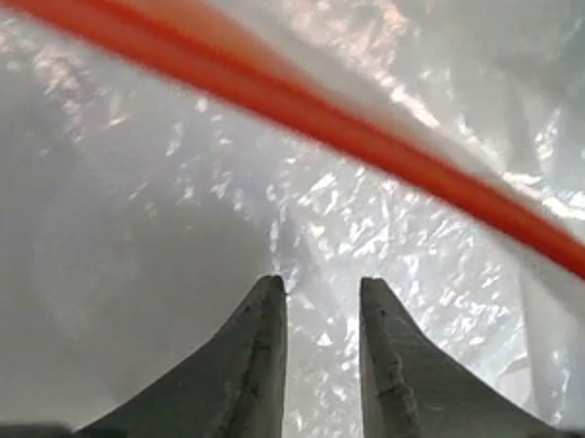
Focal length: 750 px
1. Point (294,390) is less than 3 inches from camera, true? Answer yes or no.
No.
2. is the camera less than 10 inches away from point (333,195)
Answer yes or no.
Yes.
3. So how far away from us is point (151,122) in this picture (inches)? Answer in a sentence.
The camera is 5.4 inches from point (151,122).
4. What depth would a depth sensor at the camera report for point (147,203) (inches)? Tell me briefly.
Roughly 5.5 inches from the viewpoint.
